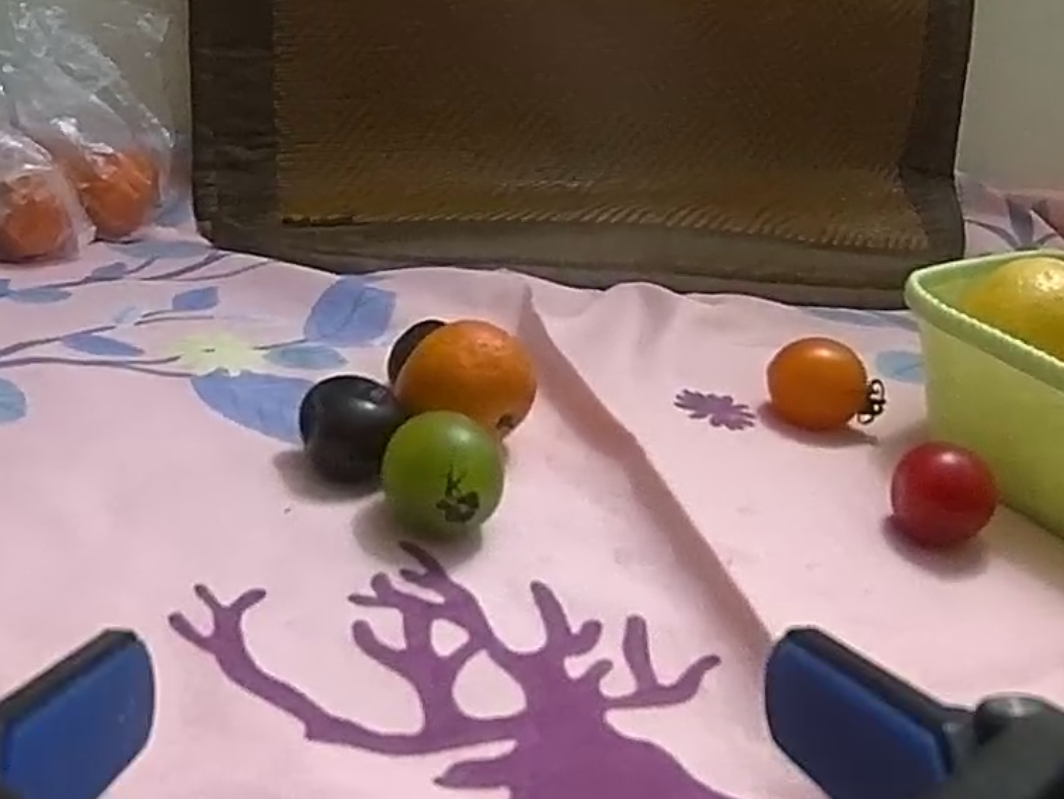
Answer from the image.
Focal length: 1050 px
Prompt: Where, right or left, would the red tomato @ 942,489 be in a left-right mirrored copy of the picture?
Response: left

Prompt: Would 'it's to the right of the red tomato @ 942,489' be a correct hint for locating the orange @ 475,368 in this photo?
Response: no

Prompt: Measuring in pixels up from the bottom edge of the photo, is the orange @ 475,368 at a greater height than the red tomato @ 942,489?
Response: yes

